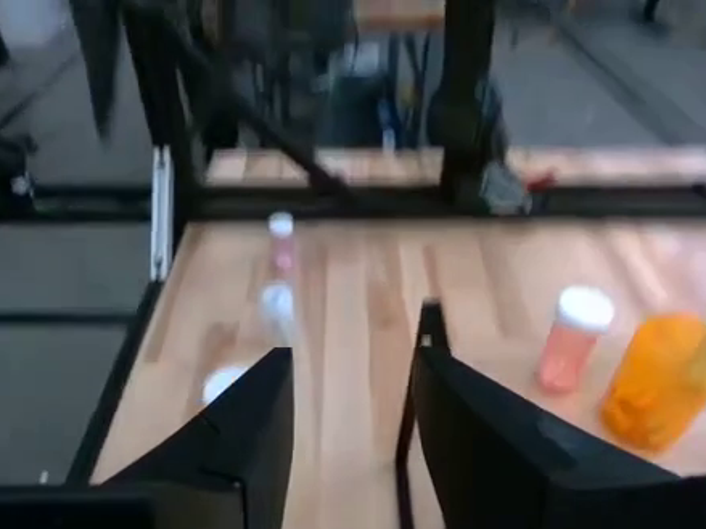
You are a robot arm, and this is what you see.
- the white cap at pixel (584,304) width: 0.028 meters.
